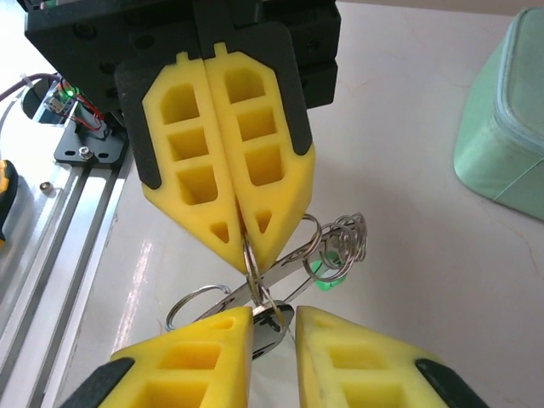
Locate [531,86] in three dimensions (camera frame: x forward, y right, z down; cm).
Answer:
(31.3, 24.8, -11.2)

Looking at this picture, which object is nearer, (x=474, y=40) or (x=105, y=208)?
(x=105, y=208)

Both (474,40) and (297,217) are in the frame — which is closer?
(297,217)

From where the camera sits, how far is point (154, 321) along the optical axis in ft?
0.904

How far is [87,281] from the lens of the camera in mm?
290

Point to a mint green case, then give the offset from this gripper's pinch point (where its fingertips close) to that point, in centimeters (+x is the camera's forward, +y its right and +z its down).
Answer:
[501, 127], offset (20.5, 20.8, -10.2)

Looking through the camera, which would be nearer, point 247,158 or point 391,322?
point 247,158

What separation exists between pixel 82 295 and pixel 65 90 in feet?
0.753

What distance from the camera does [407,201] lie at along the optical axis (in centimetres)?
34.8

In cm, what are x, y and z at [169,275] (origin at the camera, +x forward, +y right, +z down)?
(29.6, -8.9, 6.4)

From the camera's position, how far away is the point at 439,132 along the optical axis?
40.0cm

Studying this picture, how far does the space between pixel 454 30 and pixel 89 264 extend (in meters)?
0.589

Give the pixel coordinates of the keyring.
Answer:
(252,264)

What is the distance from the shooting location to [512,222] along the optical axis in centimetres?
34.2

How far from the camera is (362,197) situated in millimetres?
347

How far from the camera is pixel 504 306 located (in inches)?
11.71

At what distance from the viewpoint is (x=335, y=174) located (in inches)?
14.18

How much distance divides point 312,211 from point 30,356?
0.877ft

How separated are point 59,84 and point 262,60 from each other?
368 millimetres
